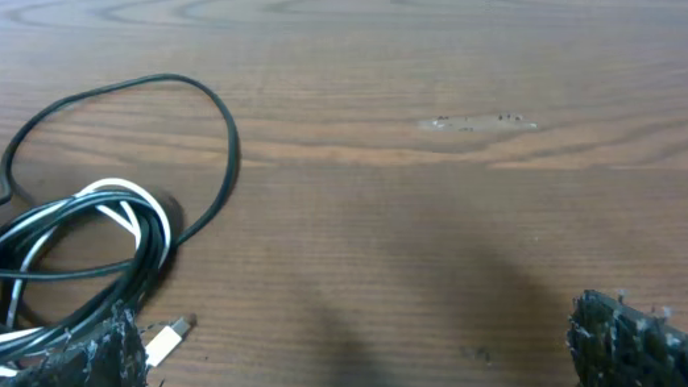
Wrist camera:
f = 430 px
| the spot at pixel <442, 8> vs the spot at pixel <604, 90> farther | the spot at pixel <442, 8> |
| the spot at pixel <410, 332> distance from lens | 20.5 centimeters |
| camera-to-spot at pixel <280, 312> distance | 21.6 centimeters |
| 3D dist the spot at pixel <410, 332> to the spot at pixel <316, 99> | 20.2 centimeters |
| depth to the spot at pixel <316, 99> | 33.9 centimeters |
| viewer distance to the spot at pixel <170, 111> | 33.9 centimeters |
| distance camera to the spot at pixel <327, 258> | 23.6 centimeters |
